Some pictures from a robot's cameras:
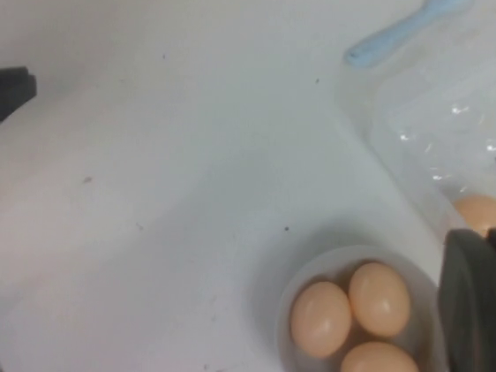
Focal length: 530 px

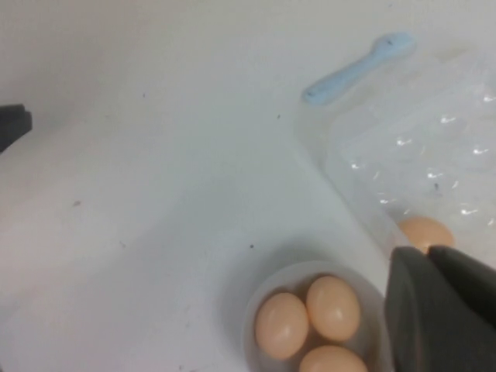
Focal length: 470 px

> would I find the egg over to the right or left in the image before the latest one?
right
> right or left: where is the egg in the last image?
right
